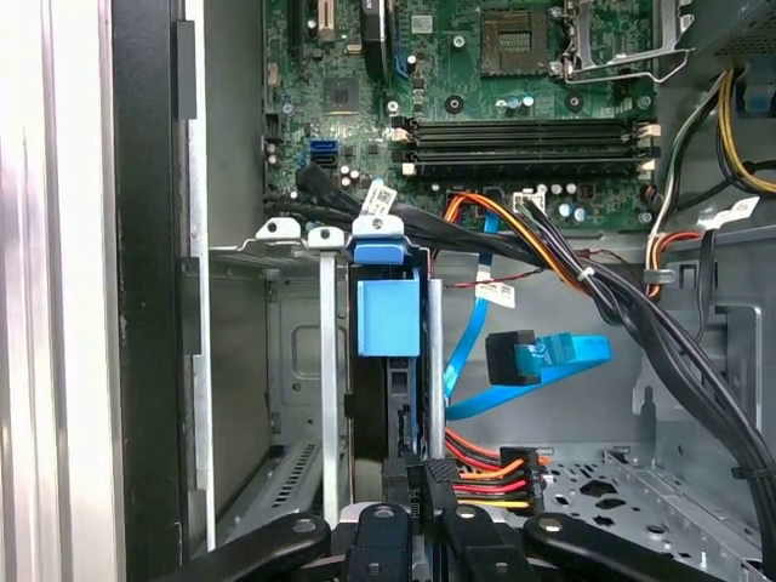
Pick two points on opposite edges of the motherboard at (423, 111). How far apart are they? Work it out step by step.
Actual size ≈ 24.3 cm
Edge pixels: (263, 107), (652, 117)
Apparent size = sqrt((652 - 263)^2 + (117 - 107)^2) = 389 px
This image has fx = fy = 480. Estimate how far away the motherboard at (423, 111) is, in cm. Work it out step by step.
Distance = focal length * actual size / apparent size = 480 * 24.3 / 389 = 30.0 cm
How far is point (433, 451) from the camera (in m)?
0.173
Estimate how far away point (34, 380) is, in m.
0.332
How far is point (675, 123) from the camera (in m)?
0.305
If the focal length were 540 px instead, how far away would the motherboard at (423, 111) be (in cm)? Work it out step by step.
Distance = focal length * actual size / apparent size = 540 * 24.3 / 389 = 33.7 cm
